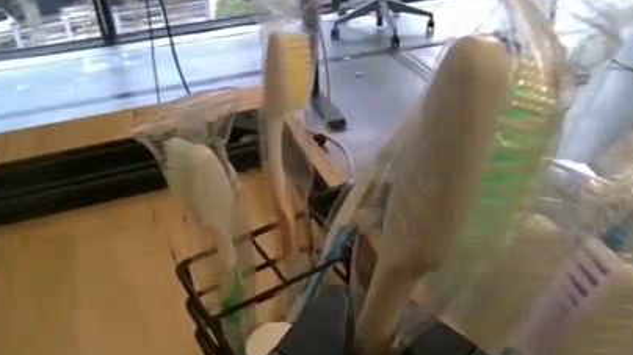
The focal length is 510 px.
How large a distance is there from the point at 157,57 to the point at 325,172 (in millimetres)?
2949

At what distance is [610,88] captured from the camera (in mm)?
2633

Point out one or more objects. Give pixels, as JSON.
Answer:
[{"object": "rack", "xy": [243, 302]}]

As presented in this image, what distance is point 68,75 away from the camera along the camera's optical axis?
293.6cm

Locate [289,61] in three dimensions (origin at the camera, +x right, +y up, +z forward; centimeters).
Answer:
(-1.0, 4.3, 19.2)

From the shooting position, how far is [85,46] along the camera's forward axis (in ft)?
10.809

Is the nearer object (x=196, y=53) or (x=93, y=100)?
(x=93, y=100)

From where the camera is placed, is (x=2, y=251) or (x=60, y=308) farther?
(x=2, y=251)

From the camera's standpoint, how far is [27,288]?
0.362 metres

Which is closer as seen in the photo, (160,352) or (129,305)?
(160,352)

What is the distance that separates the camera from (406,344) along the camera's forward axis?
0.076 meters

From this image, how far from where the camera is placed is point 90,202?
44.8 centimetres

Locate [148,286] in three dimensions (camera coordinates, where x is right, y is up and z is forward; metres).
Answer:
(-0.121, -0.079, 0.359)

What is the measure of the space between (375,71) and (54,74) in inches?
72.93

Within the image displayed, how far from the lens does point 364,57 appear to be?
10.145 ft

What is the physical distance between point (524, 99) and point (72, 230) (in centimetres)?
42.0

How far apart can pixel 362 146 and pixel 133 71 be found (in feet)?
5.050

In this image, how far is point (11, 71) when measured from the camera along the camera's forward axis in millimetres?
3033
